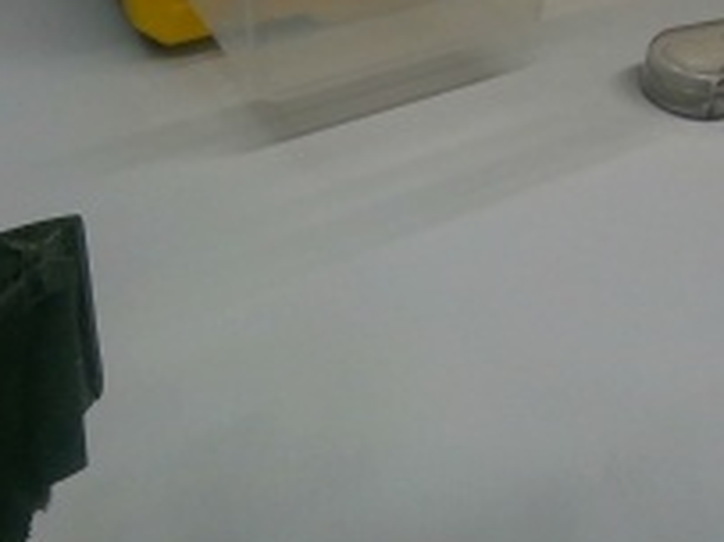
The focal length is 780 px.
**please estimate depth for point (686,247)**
Point (686,247) appears at a camera distance of 23.9 cm.

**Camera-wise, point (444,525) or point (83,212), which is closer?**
Between point (444,525) and point (83,212), the one that comes first in depth is point (444,525).

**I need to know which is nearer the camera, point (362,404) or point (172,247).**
In this photo, of point (362,404) and point (172,247), the one closer to the camera is point (362,404).

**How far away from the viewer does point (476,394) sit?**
From the lens, point (476,394) is about 20.4 cm away.

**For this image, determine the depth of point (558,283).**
The image puts point (558,283) at a depth of 23.0 cm.

